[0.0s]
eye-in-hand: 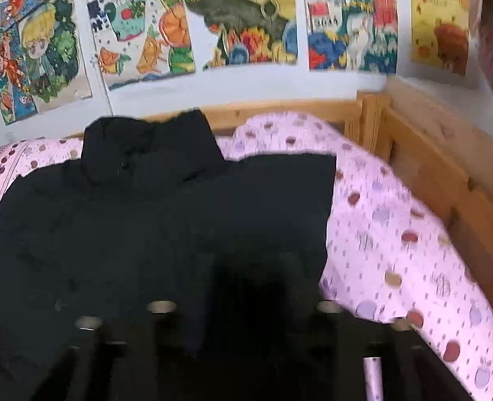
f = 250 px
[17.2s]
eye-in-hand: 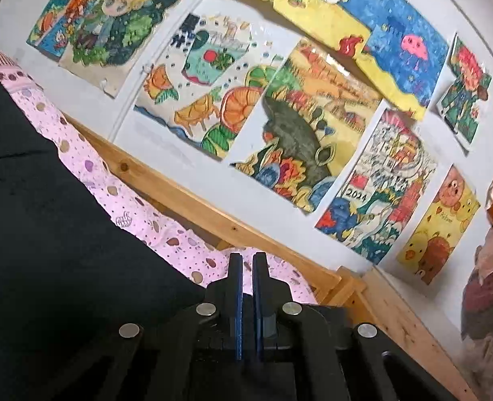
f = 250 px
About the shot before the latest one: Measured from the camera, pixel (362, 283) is 19cm away.
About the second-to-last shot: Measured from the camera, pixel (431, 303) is 15cm away.
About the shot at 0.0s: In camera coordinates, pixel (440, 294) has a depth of 15cm.
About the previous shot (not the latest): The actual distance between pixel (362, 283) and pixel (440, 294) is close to 8cm.
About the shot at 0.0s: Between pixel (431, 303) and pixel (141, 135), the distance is 44cm.
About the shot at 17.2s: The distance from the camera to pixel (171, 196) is 52cm.
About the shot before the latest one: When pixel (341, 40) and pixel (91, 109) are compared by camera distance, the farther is pixel (91, 109).
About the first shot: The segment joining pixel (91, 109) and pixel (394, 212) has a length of 77cm.
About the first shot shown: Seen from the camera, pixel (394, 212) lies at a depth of 24cm.
